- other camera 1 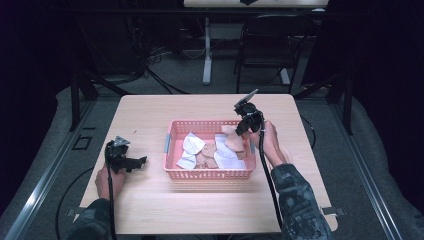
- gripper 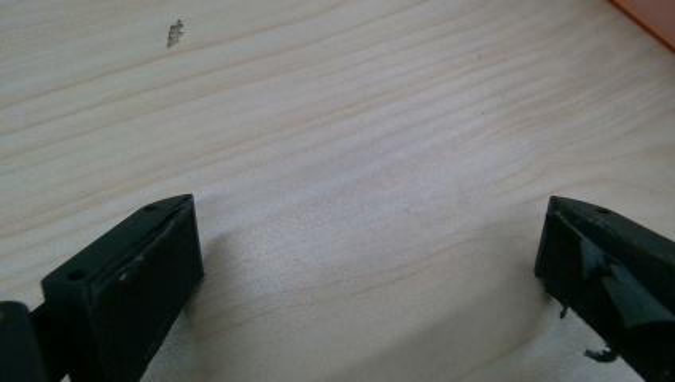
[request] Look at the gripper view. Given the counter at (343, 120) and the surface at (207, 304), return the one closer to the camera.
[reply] The surface at (207, 304)
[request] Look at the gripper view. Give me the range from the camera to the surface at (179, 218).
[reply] About 7.8 cm
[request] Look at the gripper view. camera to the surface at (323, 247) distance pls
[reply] About 10.5 cm
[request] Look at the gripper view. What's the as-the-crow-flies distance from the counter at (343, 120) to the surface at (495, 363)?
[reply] About 8.9 cm
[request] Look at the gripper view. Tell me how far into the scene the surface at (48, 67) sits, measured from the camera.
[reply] About 13.6 cm
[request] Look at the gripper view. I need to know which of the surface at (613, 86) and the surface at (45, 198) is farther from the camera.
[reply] The surface at (613, 86)
